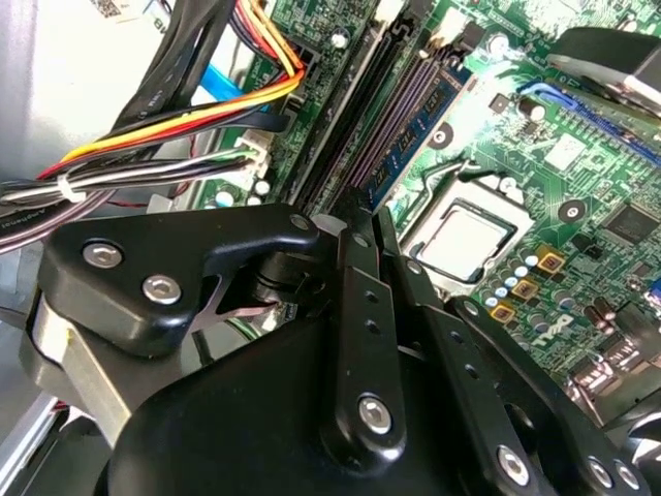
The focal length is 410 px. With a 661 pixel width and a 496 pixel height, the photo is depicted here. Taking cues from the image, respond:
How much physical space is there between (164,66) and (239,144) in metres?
0.05

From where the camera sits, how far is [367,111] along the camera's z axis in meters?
0.16

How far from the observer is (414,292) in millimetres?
115

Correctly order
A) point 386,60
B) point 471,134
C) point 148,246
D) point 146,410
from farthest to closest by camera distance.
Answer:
point 471,134 → point 386,60 → point 148,246 → point 146,410

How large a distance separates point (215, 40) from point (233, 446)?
0.10 metres

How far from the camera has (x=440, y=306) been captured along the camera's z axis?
115 mm

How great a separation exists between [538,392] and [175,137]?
0.12m

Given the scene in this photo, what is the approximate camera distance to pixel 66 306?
71 millimetres

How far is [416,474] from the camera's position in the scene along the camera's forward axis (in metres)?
0.07

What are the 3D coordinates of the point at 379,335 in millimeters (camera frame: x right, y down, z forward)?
(11, 19, 86)

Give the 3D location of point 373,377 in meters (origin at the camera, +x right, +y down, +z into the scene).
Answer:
(0.008, 0.024, 0.074)

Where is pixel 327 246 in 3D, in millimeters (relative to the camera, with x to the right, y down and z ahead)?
(0, 1, 123)

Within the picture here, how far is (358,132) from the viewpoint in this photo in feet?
0.54

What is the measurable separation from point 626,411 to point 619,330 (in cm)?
5.5

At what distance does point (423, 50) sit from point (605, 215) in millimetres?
119

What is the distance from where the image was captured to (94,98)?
184 millimetres

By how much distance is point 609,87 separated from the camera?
11.0cm

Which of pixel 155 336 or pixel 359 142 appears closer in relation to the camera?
pixel 155 336

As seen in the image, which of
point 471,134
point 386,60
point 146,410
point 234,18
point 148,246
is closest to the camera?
point 146,410

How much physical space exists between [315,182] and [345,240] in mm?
59

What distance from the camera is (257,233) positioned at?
0.10 metres

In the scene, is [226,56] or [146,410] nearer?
[146,410]
